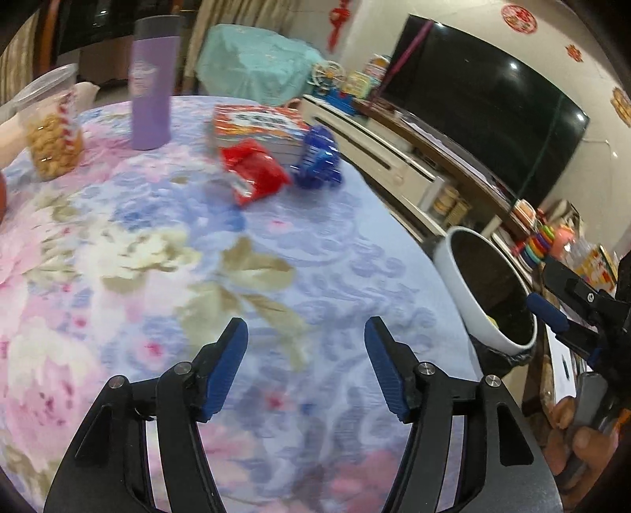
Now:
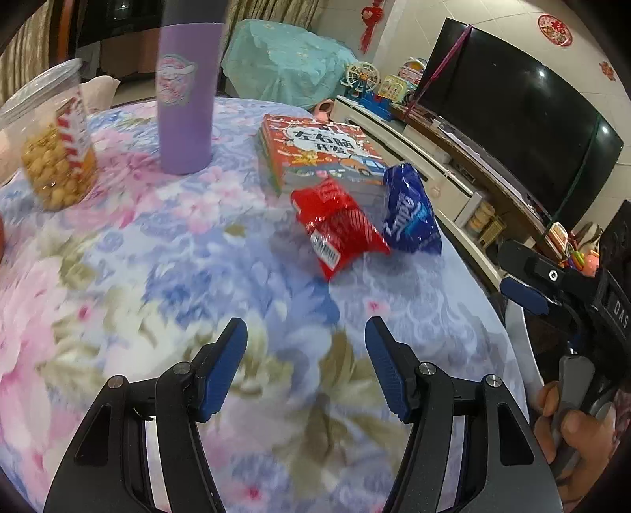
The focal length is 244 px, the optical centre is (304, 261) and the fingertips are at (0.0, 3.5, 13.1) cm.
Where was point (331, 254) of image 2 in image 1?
[244, 187]
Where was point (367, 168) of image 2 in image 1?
[292, 136]
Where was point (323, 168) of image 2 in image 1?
[253, 136]
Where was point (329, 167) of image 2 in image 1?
[258, 135]
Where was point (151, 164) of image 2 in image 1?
[124, 145]
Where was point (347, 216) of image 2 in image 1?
[254, 157]
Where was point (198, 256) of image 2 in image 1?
[151, 196]
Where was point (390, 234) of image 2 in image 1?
[297, 174]
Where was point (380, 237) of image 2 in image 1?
[285, 174]
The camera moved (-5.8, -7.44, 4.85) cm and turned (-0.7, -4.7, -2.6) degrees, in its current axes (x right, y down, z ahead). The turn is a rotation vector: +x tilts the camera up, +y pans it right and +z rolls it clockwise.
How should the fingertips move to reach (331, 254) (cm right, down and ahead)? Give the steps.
In image 1: (244, 187)
Lens distortion: too large to triangulate
Estimated depth ≈ 18.8 cm
Right of the camera = (x − centre x) × depth ÷ focal length = (331 − 304) × 18.8 ÷ 244 = 2.1 cm
Down from the camera = (y − centre y) × depth ÷ focal length = (254 − 261) × 18.8 ÷ 244 = -0.5 cm
From the fingertips = (right, down, depth) − fingertips = (2.1, -0.5, 18.8) − (0.0, 3.5, 13.1) = (2.1, -4.0, 5.7) cm
Between the fingers? no
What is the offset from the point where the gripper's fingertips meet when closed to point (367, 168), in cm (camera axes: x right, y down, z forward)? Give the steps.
In image 1: (292, 136)
Lens distortion: too large to triangulate
Estimated depth ≈ 27.1 cm
Right of the camera ≈ 7.6 cm
Down from the camera ≈ -11.1 cm
From the fingertips = (right, down, depth) − fingertips = (7.6, -11.1, 27.1) − (0.0, 3.5, 13.1) = (7.6, -14.6, 14.0) cm
Between the fingers? no
